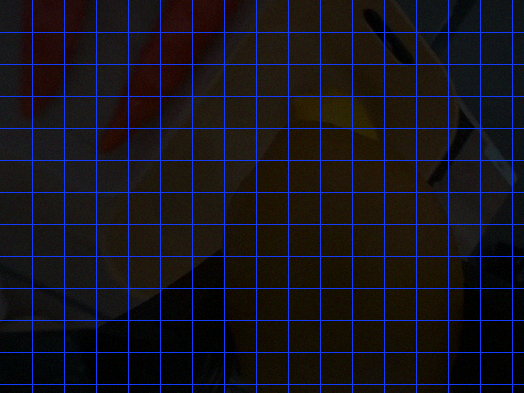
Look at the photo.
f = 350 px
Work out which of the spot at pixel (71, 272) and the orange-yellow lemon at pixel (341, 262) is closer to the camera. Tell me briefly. the orange-yellow lemon at pixel (341, 262)
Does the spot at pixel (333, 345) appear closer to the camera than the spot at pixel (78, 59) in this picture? Yes.
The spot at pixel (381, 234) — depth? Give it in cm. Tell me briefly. Its depth is about 6.4 centimeters.
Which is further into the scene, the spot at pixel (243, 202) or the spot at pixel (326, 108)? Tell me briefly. My answer is the spot at pixel (326, 108).
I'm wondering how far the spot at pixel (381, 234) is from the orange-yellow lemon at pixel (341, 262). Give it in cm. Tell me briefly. My estimate is 0.9 centimeters.
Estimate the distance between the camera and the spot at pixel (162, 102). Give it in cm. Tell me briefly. Its depth is about 21.7 centimeters.
